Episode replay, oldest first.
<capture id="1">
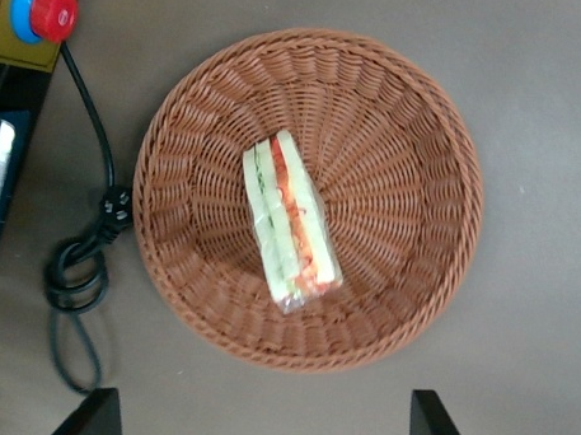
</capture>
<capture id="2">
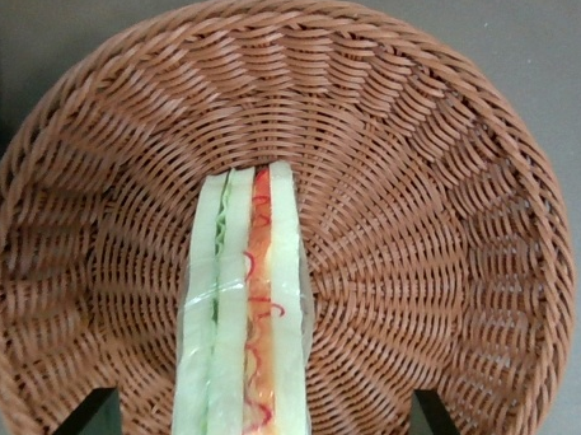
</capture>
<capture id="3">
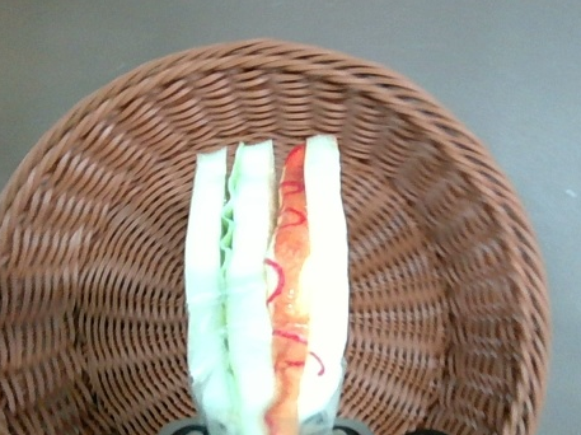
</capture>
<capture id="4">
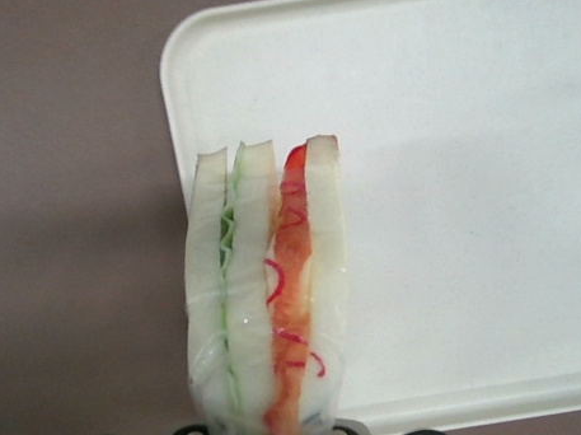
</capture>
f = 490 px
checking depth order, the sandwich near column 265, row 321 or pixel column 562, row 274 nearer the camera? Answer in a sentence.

That's the sandwich near column 265, row 321.

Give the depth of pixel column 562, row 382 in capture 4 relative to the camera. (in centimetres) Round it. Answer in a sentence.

It's about 31 centimetres away.

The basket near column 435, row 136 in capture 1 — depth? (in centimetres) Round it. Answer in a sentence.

The basket near column 435, row 136 in capture 1 sits about 41 centimetres away.

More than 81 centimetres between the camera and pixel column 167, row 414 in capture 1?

No.

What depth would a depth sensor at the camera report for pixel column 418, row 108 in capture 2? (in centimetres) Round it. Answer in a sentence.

Its depth is about 25 centimetres.

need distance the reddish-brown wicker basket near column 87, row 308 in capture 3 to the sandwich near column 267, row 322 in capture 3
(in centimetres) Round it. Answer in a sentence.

It comes to 21 centimetres.

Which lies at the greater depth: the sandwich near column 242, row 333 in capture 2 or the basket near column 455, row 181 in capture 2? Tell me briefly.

Probably the basket.

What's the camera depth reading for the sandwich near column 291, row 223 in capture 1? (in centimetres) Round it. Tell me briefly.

About 37 centimetres.

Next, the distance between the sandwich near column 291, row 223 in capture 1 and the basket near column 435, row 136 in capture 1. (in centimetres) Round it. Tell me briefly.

14 centimetres

